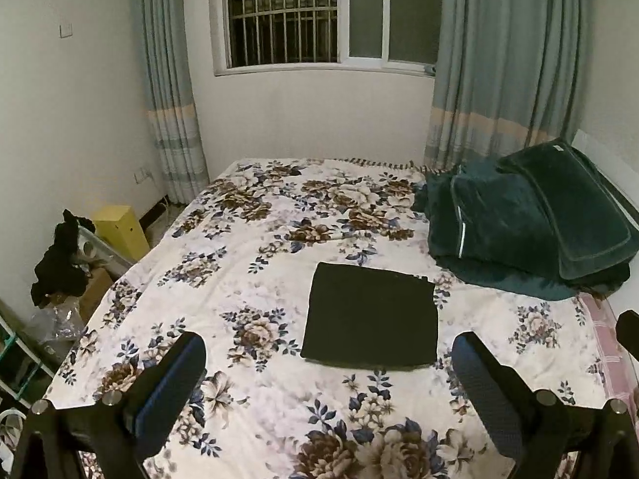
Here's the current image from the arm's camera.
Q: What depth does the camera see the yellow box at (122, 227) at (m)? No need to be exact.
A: 1.43 meters
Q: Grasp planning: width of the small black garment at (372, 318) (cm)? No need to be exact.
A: 31 centimeters
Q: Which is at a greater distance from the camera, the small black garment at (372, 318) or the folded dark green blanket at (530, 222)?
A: The folded dark green blanket
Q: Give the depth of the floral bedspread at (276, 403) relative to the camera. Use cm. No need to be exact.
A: 59 centimeters
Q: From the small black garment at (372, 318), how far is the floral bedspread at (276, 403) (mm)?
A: 295 millimeters
